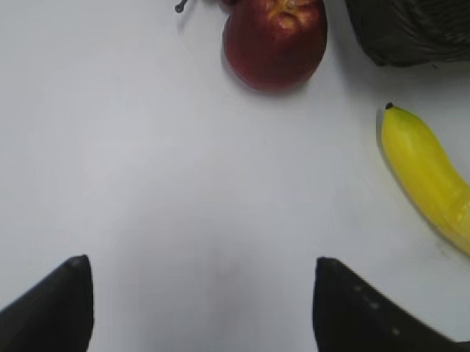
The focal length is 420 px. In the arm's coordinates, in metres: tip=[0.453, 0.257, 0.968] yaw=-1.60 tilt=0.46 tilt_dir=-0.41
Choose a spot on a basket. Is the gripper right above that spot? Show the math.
Basket: at (410, 23)
Spot straight below the gripper: (152, 235)
Offset right in the picture: about 0.152 m
Offset up in the picture: about 0.139 m
Picture right, in the arm's axes = (cos(yaw), sin(yaw)) = (cos(-1.60), sin(-1.60)) = (-0.029, -1.000)
Picture up, in the arm's axes = (-sin(yaw), cos(yaw)) = (1.000, -0.029)
Move = offset right * picture right + offset up * picture up = 0.152 * (-0.029, -1.000) + 0.139 * (1.000, -0.029) = (0.135, -0.156) m
New position = tip + move = (0.453, 0.257) + (0.135, -0.156) = (0.588, 0.101) m
Distance to move = sqrt(0.135^2 + (-0.156)^2) = 0.206 m
Lined up (within 0.02 m)? 0.206 >= 0.02, so no
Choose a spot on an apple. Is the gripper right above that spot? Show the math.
Apple: at (277, 26)
Spot straight below the gripper: (152, 235)
Offset right in the picture: about 0.070 m
Offset up in the picture: about 0.137 m
Picture right, in the arm's axes = (cos(yaw), sin(yaw)) = (cos(-1.60), sin(-1.60)) = (-0.029, -1.000)
Picture up, in the arm's axes = (-sin(yaw), cos(yaw)) = (1.000, -0.029)
Move = offset right * picture right + offset up * picture up = 0.070 * (-0.029, -1.000) + 0.137 * (1.000, -0.029) = (0.135, -0.074) m
New position = tip + move = (0.453, 0.257) + (0.135, -0.074) = (0.588, 0.183) m
Distance to move = sqrt(0.135^2 + (-0.074)^2) = 0.154 m
Lined up (within 0.02 m)? 0.154 >= 0.02, so no
